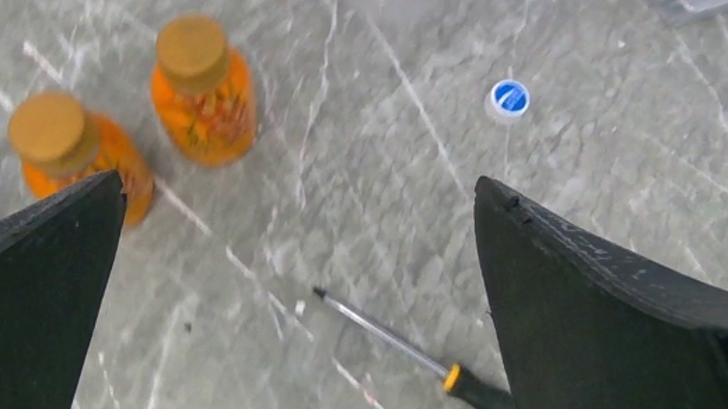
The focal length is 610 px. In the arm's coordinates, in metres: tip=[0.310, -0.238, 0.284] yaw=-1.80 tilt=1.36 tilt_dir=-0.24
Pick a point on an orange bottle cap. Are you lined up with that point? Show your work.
Orange bottle cap: pixel (193, 41)
Going straight down, the gripper lands at: (287, 334)
Error right in the picture ≈ -0.058 m
Error up in the picture ≈ 0.138 m
Picture right, in the arm's axes = (cos(yaw), sin(yaw)) = (cos(-1.80), sin(-1.80)) = (-0.227, -0.974)
Picture up, in the arm's axes = (-sin(yaw), cos(yaw)) = (0.974, -0.227)
Move = error right × picture right + error up × picture up = -0.058 × (-0.227, -0.974) + 0.138 × (0.974, -0.227) = (0.148, 0.025) m
New position = tip + move = (0.310, -0.238) + (0.148, 0.025) = (0.458, -0.213) m
Length of the move = √(0.148² + 0.025²) = 0.150 m
Lined up (within 0.02 m)? 0.150 ≥ 0.02, so no
